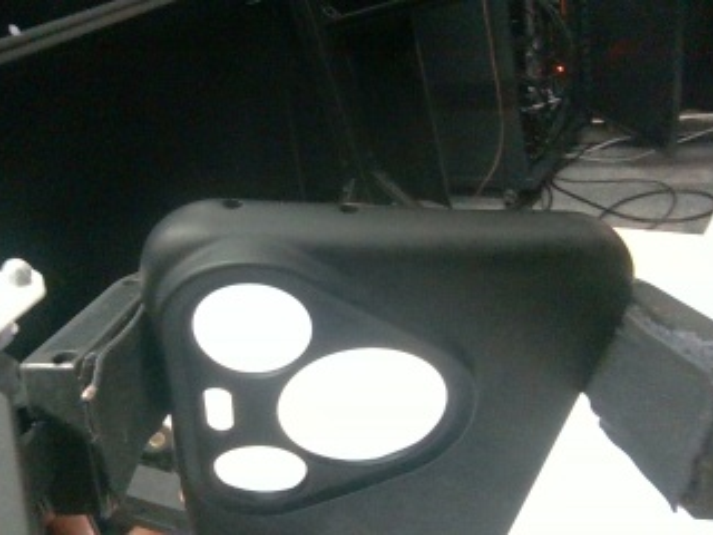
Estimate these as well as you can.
Next, the distance between the black phone case at [388, 290] and the point at [268, 270].
Answer: 1.9 centimetres.
Next, the distance between the point at [119, 154] and the point at [694, 157].
A: 98.0 centimetres
B: 180.8 centimetres
Answer: B
Next, the distance between the point at [103, 83] and the point at [123, 63].
A: 7.0 centimetres
B: 14.1 centimetres
Answer: A
Next, the distance between the point at [1, 130] and the point at [56, 188].
A: 2.9 centimetres
B: 4.9 centimetres
C: 14.0 centimetres
D: 8.3 centimetres
Answer: C
Who's farther from the camera here, the black phone case at [388, 290] or the point at [119, 154]?
A: the black phone case at [388, 290]
B: the point at [119, 154]
Answer: B
40 centimetres: is the point at [103, 83] farther than that from the camera?
A: Yes
B: No
Answer: A
